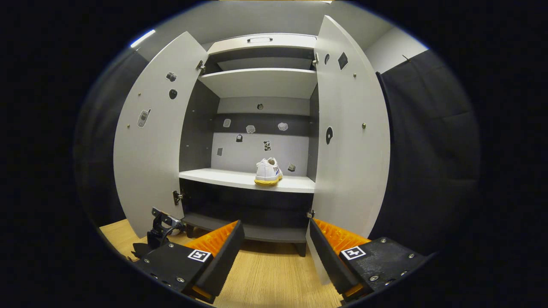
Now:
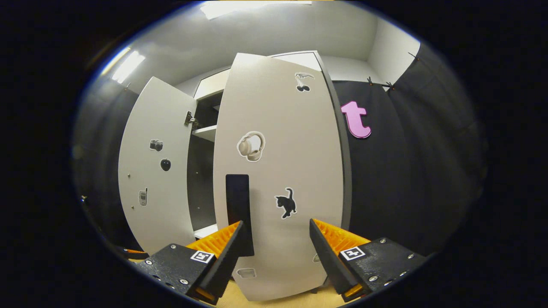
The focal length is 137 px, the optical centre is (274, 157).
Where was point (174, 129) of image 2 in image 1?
[188, 70]
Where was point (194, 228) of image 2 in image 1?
[180, 169]
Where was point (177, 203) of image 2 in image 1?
[171, 133]
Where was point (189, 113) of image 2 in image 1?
[201, 61]
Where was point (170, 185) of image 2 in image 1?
[170, 114]
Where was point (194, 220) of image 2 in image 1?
[181, 157]
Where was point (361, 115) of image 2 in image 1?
hidden
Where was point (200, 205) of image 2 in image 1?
[189, 144]
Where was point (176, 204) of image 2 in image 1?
[170, 133]
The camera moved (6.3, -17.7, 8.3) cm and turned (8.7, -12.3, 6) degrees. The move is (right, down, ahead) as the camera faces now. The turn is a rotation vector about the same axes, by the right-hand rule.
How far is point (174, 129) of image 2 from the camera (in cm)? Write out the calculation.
In image 1: (188, 70)
Lens distortion: too large to triangulate
Depth by eye ≈ 37.1 cm
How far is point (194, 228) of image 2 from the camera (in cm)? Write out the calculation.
In image 1: (180, 169)
Lens distortion: too large to triangulate
Depth by eye ≈ 40.5 cm
